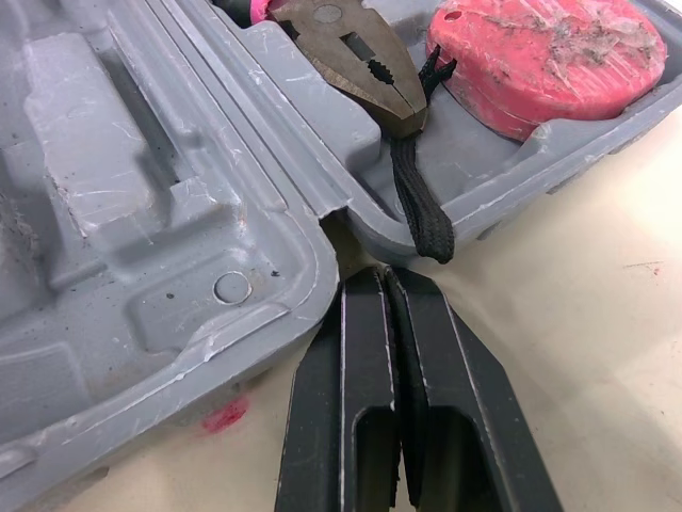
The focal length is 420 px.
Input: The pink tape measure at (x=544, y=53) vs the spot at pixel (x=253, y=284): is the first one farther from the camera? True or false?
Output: True.
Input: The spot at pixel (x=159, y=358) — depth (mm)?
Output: 78 mm.
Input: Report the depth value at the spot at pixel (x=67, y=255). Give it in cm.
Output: 8.5 cm.
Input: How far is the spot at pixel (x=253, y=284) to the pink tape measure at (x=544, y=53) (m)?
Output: 0.097 m.
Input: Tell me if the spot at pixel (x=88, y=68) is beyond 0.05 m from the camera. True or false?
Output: True.
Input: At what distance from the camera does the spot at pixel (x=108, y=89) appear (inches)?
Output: 3.9 in.
